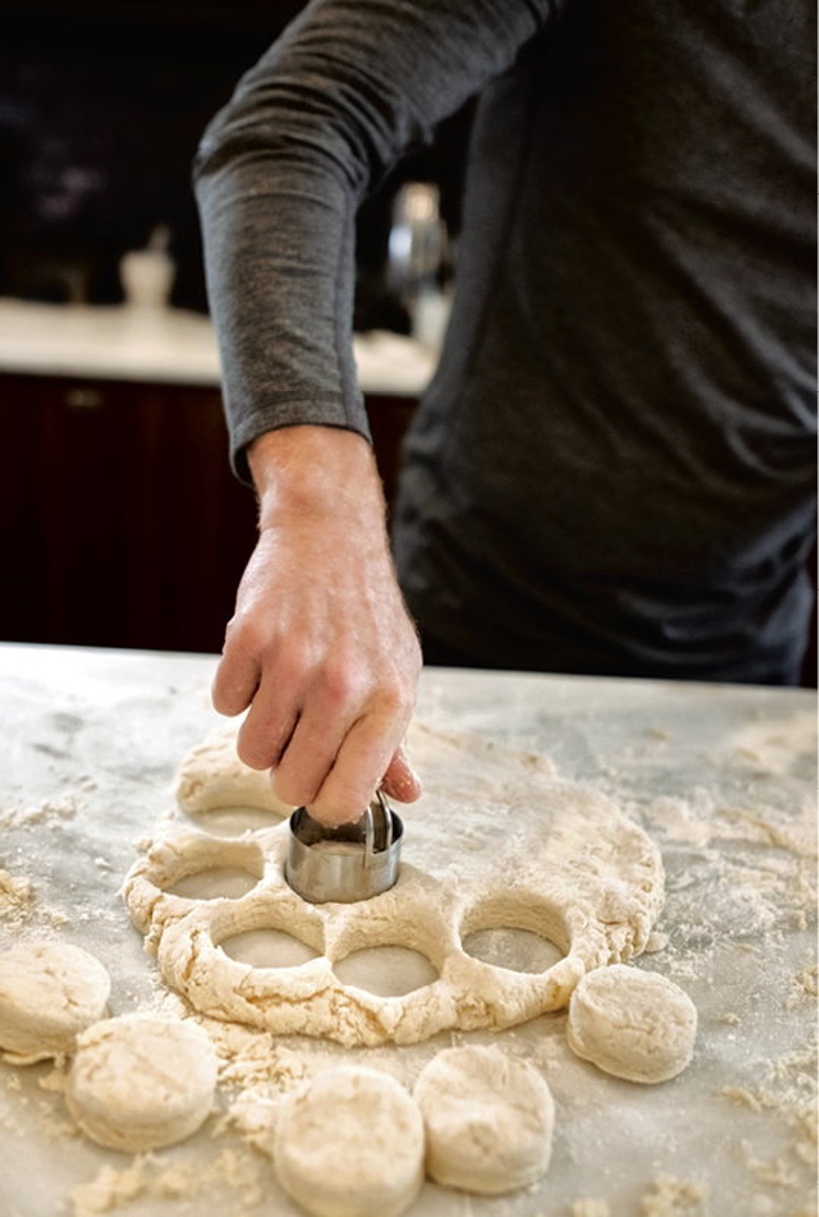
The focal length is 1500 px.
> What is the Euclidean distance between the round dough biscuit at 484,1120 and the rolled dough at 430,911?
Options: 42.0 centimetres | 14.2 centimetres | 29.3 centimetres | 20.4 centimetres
14.2 centimetres
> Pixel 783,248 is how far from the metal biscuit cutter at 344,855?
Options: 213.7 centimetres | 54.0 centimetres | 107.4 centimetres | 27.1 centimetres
54.0 centimetres
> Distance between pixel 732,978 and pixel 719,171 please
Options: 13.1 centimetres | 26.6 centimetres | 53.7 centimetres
53.7 centimetres
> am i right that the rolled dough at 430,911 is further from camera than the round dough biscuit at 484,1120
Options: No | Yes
Yes
